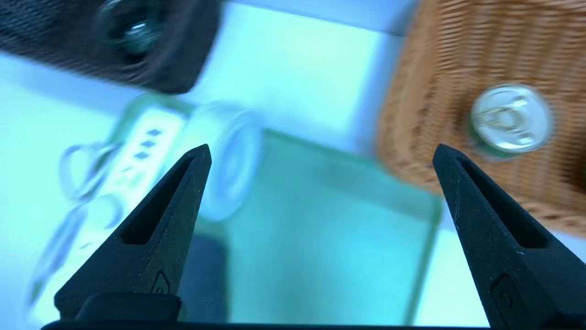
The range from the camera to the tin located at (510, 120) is 26.8 cm.
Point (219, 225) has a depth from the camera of 32.3 cm.
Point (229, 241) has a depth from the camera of 31.6 cm.
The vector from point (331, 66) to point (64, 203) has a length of 36.4 cm.
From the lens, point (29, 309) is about 31.1 cm away.
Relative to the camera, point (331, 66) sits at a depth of 37.5 cm.
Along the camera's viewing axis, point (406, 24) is 34.8 cm out.
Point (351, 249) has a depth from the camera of 30.1 cm.
